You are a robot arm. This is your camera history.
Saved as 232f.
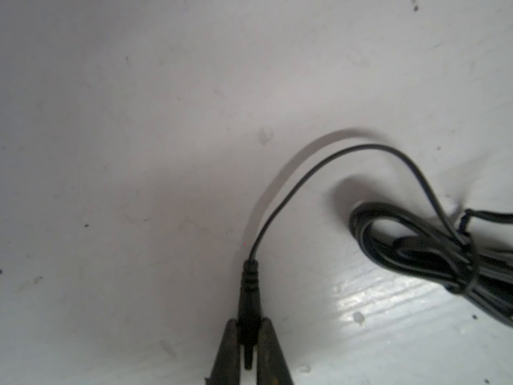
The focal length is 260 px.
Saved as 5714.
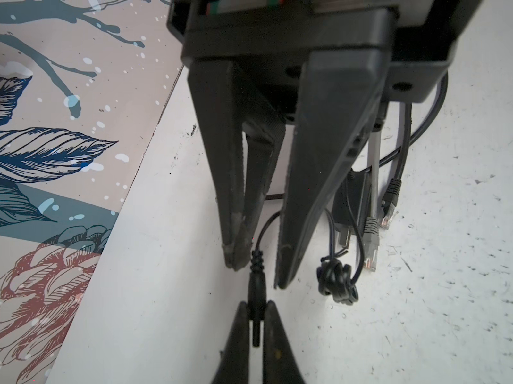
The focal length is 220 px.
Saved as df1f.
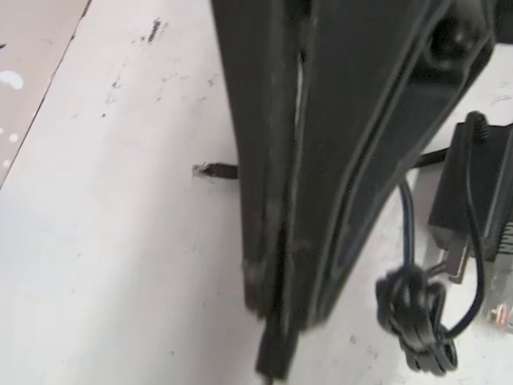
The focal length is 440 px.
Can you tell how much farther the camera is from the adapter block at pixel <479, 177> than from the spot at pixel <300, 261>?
About 4.5in.

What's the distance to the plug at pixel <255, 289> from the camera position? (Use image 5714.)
About 3.6in.

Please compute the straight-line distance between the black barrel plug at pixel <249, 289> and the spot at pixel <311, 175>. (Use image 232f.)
About 1.7in.

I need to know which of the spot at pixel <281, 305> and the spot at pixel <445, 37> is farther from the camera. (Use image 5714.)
The spot at pixel <281, 305>.

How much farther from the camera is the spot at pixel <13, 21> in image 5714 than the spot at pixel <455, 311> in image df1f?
5.7in.

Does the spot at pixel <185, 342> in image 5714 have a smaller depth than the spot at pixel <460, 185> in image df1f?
No.

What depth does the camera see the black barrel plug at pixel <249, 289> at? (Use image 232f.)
About 3.7in.

